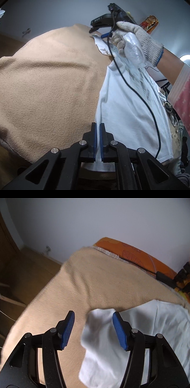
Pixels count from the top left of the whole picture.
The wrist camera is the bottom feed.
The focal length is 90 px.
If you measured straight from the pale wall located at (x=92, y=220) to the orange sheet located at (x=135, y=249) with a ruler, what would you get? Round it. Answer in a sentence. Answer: That's roughly 18 cm.
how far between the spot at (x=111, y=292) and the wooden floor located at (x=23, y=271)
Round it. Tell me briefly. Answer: Estimated: 91 cm.
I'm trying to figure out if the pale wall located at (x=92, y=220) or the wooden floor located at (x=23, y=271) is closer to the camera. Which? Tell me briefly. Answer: The pale wall.
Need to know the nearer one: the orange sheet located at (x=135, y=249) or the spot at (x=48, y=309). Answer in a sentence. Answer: That would be the spot at (x=48, y=309).
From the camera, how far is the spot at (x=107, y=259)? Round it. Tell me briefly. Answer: Depth: 19 cm.
